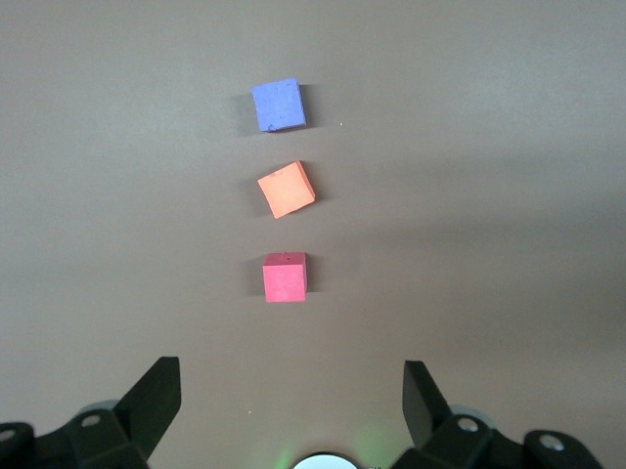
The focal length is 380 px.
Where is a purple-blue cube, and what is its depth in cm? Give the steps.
Pixel: (277, 98)
Endpoints: (274, 82), (283, 128)
Apparent span = sqrt((283 - 274)^2 + (128 - 82)^2) = 47 px
Physical span: about 6.0 cm
Depth = focal length * physical span / apparent span = 380 * 6.0 / 47 = 48.5 cm
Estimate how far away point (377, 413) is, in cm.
69.3
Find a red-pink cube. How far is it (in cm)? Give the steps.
Pixel: (284, 268)
Endpoints: (285, 252), (285, 301)
Apparent span = 301 - 252 = 49 px
Physical span: about 7.8 cm
Depth = focal length * physical span / apparent span = 380 * 7.8 / 49 = 60.5 cm
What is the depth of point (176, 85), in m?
0.55
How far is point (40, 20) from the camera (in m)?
0.54
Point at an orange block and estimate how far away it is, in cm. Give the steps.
Pixel: (288, 190)
Endpoints: (267, 199), (308, 180)
Apparent span = sqrt((308 - 267)^2 + (199 - 180)^2) = 45 px
Physical span: about 6.5 cm
Depth = focal length * physical span / apparent span = 380 * 6.5 / 45 = 54.9 cm
